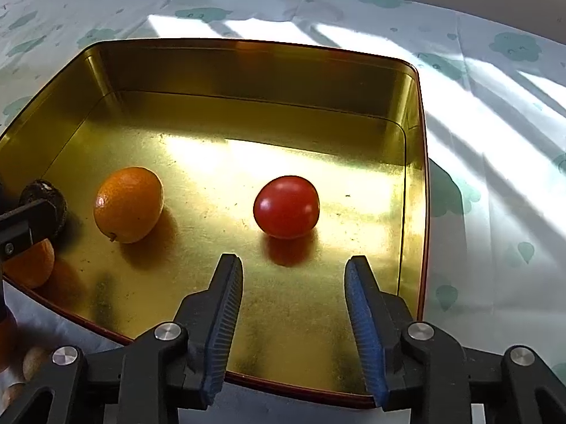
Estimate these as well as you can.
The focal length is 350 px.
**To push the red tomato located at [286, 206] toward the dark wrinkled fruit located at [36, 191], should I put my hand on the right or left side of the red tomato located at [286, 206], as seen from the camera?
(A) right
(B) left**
A

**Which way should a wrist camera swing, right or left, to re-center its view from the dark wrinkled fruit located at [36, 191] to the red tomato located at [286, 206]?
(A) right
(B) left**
A

